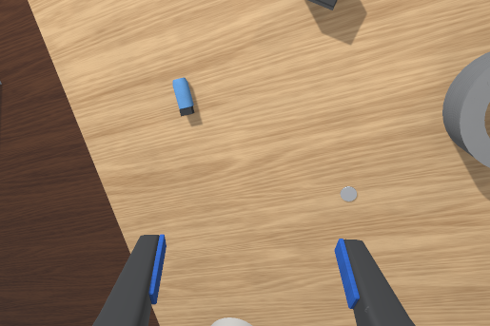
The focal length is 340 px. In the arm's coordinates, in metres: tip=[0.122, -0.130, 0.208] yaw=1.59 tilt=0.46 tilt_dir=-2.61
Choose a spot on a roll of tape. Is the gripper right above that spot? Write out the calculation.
Roll of tape: at (480, 87)
Going straight down, the gripper lands at: (295, 106)
Gap right in the picture ~ 0.163 m
Gap up in the picture ~ 0.037 m
Picture right, in the arm's axes = (cos(yaw), sin(yaw)) = (cos(1.59), sin(1.59)) = (-0.019, 1.000)
Picture up, in the arm's axes = (-sin(yaw), cos(yaw)) = (-1.000, -0.019)
Move = gap right * picture right + gap up * picture up = 0.163 * (-0.019, 1.000) + 0.037 * (-1.000, -0.019) = (-0.040, 0.162) m
New position = tip + move = (0.122, -0.130) + (-0.040, 0.162) = (0.082, 0.032) m
Distance to move = sqrt((-0.040)**2 + 0.162**2) = 0.167 m
Lined up (within 0.02 m)? 0.167 >= 0.02, so no
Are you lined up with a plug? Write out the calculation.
Plug: at (184, 96)
Going straight down, the gripper lands at: (295, 106)
Gap right in the picture ~ -0.131 m
Gap up in the picture ~ 0.005 m
Picture right, in the arm's axes = (cos(yaw), sin(yaw)) = (cos(1.59), sin(1.59)) = (-0.019, 1.000)
Picture up, in the arm's axes = (-sin(yaw), cos(yaw)) = (-1.000, -0.019)
Move = gap right * picture right + gap up * picture up = -0.131 * (-0.019, 1.000) + 0.005 * (-1.000, -0.019) = (-0.003, -0.131) m
New position = tip + move = (0.122, -0.130) + (-0.003, -0.131) = (0.119, -0.261) m
Distance to move = sqrt((-0.003)**2 + (-0.131)**2) = 0.131 m
Lined up (within 0.02 m)? 0.131 >= 0.02, so no
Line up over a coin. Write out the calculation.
Coin: at (348, 194)
Going straight down, the gripper lands at: (295, 106)
Gap right in the picture ~ 0.073 m
Gap up in the picture ~ -0.101 m
Picture right, in the arm's axes = (cos(yaw), sin(yaw)) = (cos(1.59), sin(1.59)) = (-0.019, 1.000)
Picture up, in the arm's axes = (-sin(yaw), cos(yaw)) = (-1.000, -0.019)
Move = gap right * picture right + gap up * picture up = 0.073 * (-0.019, 1.000) + (-0.101) * (-1.000, -0.019) = (0.100, 0.075) m
New position = tip + move = (0.122, -0.130) + (0.100, 0.075) = (0.222, -0.055) m
Distance to move = sqrt(0.100**2 + 0.075**2) = 0.125 m
Already lined up (within 0.02 m)? 0.125 >= 0.02, so no
